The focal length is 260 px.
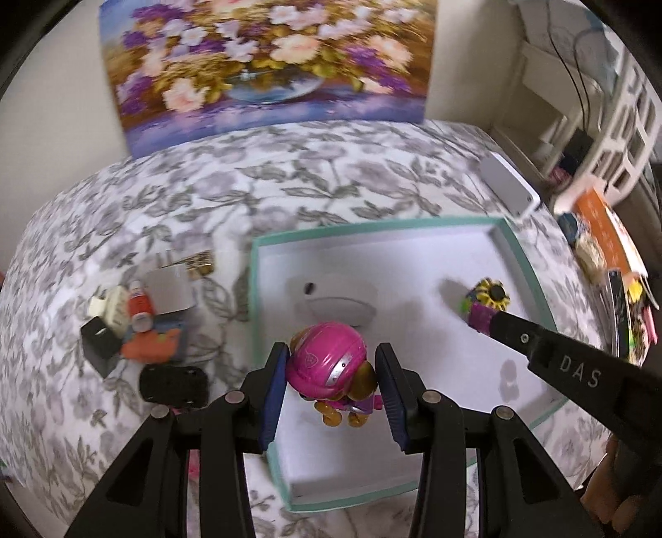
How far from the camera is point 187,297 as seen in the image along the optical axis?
0.210 metres

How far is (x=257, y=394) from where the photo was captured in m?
0.080

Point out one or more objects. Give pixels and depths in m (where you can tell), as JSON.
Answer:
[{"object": "white charger", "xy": [169, 288], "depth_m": 0.199}, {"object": "red-capped tube", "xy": [138, 308], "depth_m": 0.186}, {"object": "flower painting", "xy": [265, 70], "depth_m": 0.299}, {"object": "black cube", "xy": [99, 346]}, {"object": "black toy car", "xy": [173, 383], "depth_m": 0.167}]

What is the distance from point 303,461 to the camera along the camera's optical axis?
0.166 m

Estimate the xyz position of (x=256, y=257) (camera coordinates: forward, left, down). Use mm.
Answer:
(224, 67, -25)

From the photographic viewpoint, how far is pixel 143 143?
34.0 centimetres

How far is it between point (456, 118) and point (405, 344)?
0.565m

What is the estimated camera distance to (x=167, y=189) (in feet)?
1.003

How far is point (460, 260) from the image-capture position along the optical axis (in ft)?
0.844

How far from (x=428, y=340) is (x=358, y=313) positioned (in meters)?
0.073

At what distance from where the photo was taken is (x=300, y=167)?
318 millimetres

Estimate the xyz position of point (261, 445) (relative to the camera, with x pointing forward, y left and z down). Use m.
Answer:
(0.065, 0.021, 0.049)

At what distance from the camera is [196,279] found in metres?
0.239

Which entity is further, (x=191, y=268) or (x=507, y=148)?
(x=507, y=148)

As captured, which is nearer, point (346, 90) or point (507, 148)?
point (346, 90)

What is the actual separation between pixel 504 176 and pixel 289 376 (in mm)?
400

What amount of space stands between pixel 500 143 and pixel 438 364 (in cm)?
60.1

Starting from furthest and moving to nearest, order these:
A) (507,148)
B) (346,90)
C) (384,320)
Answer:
(507,148), (346,90), (384,320)
